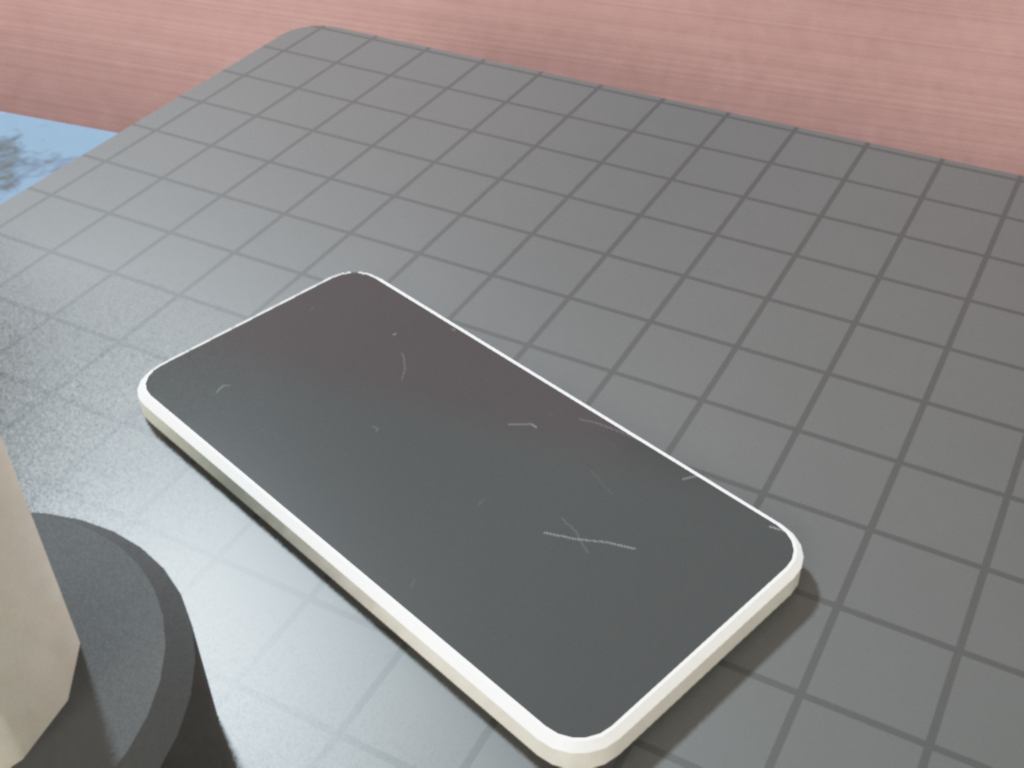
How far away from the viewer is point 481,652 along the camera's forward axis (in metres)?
0.224

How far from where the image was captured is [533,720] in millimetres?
213

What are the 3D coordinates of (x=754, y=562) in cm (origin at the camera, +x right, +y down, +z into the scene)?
(4.9, 3.6, 24.0)

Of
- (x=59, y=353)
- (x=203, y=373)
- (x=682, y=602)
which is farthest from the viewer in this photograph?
(x=59, y=353)

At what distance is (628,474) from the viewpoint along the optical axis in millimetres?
261

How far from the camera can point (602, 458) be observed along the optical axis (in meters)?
0.265

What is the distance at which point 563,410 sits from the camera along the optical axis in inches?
10.92

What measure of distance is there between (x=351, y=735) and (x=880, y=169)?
252 millimetres

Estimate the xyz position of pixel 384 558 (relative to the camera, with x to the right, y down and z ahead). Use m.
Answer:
(-0.026, 0.035, 0.243)

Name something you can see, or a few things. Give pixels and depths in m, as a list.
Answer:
- phone (478, 511): 0.253 m

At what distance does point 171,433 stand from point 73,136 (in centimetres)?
17.1

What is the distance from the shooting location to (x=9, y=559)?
0.540ft

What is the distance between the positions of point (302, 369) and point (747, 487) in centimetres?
10.9

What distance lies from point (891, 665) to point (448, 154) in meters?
0.225

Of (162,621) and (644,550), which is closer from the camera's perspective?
(162,621)

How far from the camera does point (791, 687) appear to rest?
0.227m

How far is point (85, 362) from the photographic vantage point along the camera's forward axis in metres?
0.308

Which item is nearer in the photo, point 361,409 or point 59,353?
point 361,409
